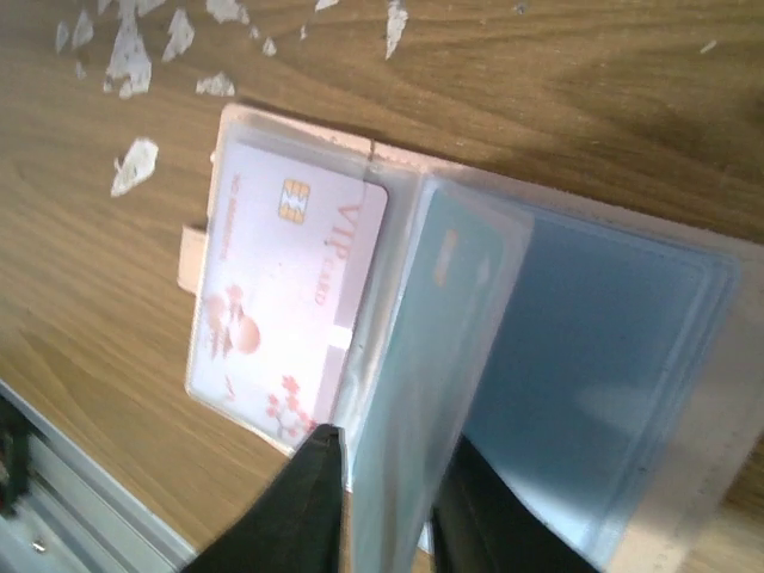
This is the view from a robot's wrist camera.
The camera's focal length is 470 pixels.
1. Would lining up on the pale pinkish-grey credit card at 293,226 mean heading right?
No.
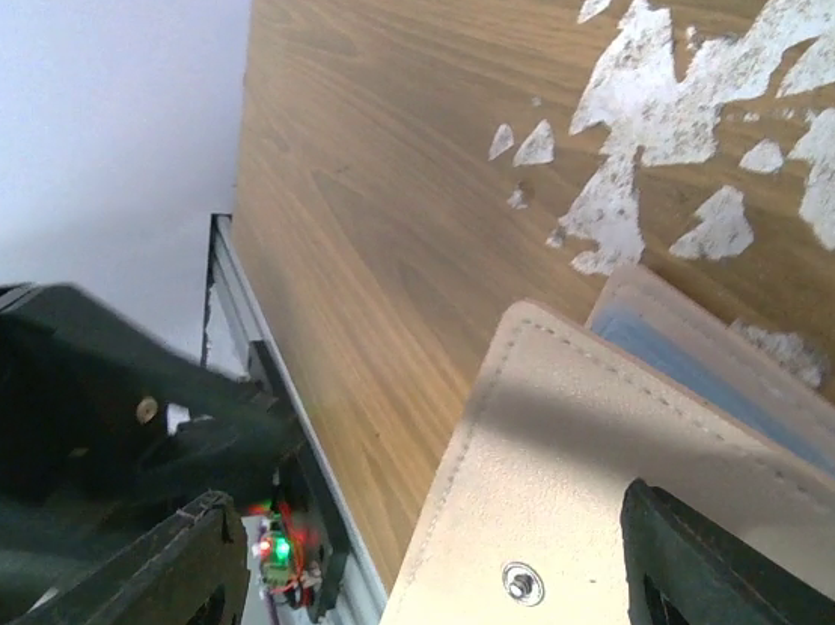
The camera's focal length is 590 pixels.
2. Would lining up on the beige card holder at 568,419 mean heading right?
Yes.
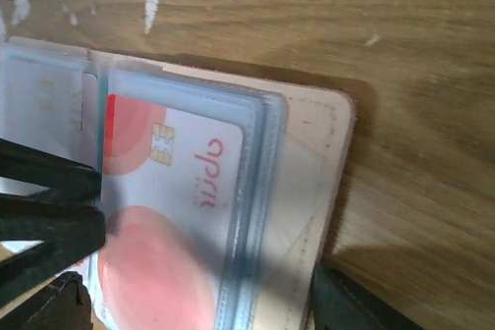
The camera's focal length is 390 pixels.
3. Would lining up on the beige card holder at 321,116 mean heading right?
Yes.
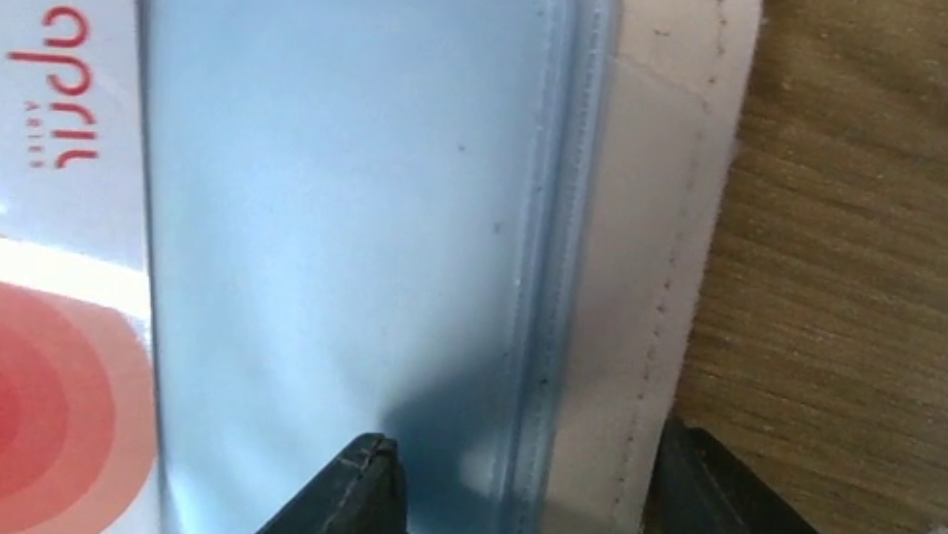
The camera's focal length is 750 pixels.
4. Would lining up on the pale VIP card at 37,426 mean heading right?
No.
